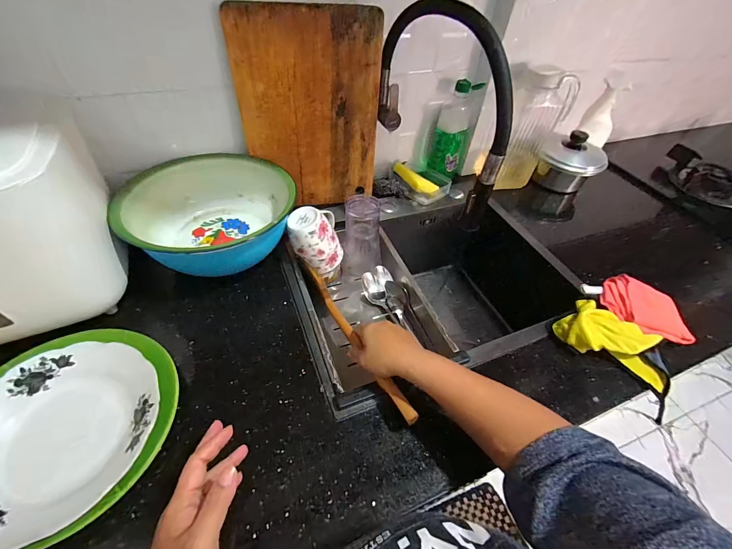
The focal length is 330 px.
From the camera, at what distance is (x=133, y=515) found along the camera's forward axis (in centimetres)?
35.4

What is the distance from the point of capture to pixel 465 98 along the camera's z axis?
71.1 cm

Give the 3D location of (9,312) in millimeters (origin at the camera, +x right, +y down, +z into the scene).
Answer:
(-433, 46, 400)

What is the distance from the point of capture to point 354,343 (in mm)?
488

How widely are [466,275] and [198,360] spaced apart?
2.161 ft

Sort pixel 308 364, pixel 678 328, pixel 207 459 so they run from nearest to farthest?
pixel 207 459, pixel 308 364, pixel 678 328

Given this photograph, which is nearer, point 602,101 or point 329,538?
point 329,538

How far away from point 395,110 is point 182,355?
21.41 inches

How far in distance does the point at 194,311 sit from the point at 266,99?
380 mm

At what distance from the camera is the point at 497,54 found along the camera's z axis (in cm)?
40.3

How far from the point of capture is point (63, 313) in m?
0.441

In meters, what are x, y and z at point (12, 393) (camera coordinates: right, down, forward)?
(-0.421, 0.141, 0.392)

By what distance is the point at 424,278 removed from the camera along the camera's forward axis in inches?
36.26

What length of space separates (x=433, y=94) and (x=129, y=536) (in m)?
0.869

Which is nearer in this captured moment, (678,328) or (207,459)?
(207,459)

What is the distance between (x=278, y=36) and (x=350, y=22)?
0.381 feet

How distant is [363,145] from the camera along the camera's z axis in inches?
26.19

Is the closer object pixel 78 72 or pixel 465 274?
pixel 78 72

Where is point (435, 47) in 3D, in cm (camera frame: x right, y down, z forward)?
(14.2, -46.0, 66.8)

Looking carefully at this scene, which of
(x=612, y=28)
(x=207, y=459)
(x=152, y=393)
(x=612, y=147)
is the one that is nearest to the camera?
(x=207, y=459)

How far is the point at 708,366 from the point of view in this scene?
5.443 feet

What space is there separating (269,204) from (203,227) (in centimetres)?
12.9

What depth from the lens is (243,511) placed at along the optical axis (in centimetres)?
35.9
